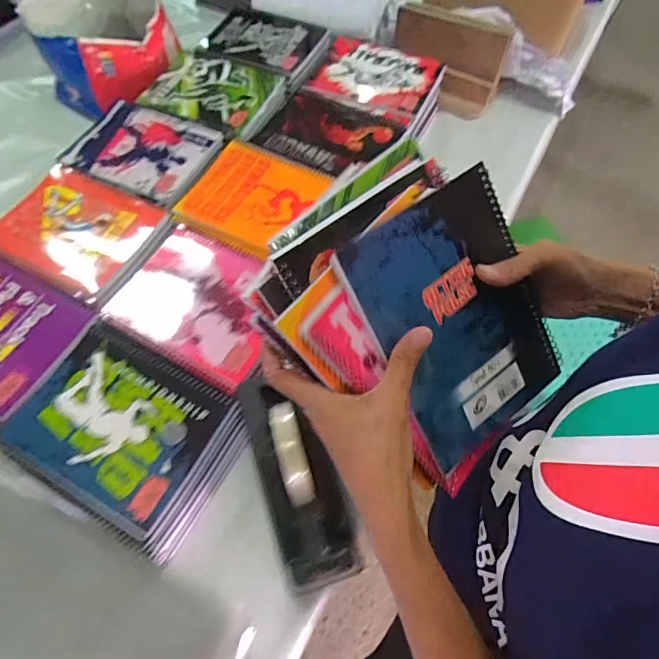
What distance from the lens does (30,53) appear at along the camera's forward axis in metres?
0.80

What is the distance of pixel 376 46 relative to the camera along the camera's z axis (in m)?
0.69

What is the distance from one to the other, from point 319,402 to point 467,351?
0.12m

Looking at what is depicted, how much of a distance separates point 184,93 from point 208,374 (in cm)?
45.7

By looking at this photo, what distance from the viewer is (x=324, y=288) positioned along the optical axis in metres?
0.28

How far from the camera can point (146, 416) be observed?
0.44m

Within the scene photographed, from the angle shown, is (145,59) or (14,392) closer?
(14,392)

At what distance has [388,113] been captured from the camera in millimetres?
645

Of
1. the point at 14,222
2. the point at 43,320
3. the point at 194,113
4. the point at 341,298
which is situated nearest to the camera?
the point at 341,298

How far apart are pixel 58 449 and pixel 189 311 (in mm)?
183

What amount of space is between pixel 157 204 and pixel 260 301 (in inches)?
14.18

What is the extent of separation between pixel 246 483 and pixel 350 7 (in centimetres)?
79.5

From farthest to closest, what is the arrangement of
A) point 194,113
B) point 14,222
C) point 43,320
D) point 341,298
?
point 194,113
point 14,222
point 43,320
point 341,298

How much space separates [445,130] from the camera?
0.74 meters

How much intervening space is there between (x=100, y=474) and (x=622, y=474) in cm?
41.5

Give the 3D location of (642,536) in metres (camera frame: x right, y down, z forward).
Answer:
(0.136, 0.090, 0.190)

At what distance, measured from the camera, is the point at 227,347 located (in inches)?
18.67

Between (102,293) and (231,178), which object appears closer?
(102,293)

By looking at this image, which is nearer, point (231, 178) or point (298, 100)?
point (231, 178)

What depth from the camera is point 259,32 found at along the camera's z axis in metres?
0.72

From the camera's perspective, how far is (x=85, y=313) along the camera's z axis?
491 millimetres

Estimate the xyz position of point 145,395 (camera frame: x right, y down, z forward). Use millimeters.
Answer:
(-187, 67, 445)

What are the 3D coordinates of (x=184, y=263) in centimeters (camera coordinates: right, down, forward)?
(-16.8, -7.7, 50.8)
